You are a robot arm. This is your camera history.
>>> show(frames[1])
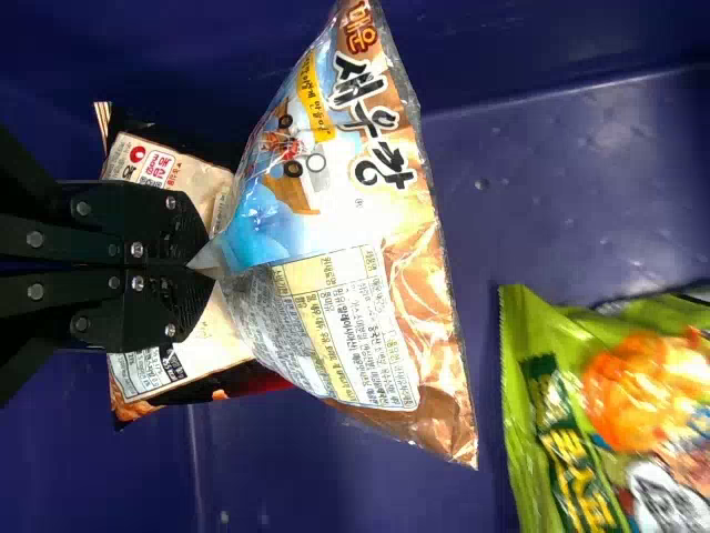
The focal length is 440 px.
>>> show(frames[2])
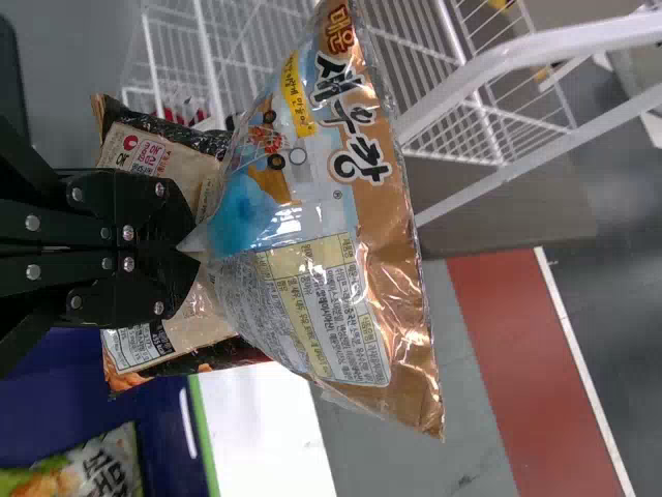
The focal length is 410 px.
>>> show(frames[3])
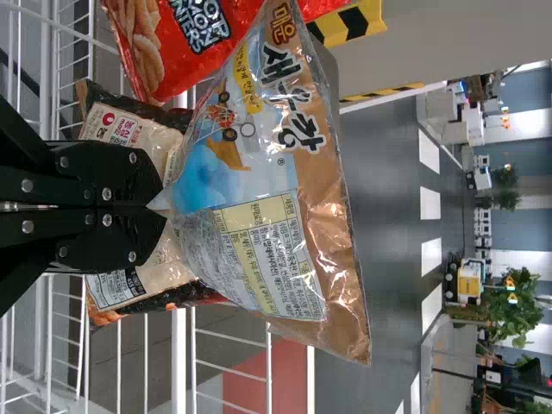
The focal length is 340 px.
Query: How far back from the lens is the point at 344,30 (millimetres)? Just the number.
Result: 1350
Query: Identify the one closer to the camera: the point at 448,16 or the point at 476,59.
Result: point at 448,16
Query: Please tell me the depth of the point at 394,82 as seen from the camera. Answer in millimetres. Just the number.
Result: 1826
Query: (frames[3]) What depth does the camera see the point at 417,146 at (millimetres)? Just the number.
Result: 4900
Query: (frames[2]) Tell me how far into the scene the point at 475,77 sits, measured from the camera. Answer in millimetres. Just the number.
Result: 281
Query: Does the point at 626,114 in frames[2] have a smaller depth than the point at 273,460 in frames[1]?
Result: no
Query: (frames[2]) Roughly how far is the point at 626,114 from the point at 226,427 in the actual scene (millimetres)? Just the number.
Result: 893
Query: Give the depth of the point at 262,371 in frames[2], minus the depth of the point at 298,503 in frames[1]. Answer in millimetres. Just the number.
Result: 746
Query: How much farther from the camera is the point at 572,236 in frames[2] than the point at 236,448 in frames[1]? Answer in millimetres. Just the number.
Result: 747
